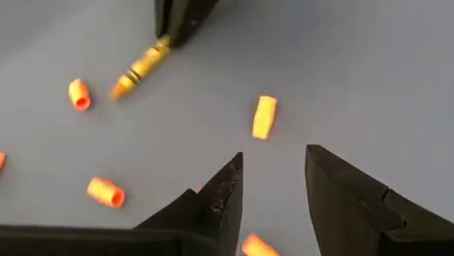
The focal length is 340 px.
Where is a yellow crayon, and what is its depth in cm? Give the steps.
Position in the image: (156, 52)
Edge pixels: (111, 98), (169, 40)
Apparent size = sqrt((169 - 111)^2 + (98 - 40)^2) = 82 px
Physical size: about 5.5 cm
Distance from the camera = focal length * physical size / apparent size = 340 * 5.5 / 82 = 22.8 cm
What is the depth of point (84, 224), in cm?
19.5
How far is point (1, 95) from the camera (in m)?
0.237
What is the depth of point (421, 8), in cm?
22.5
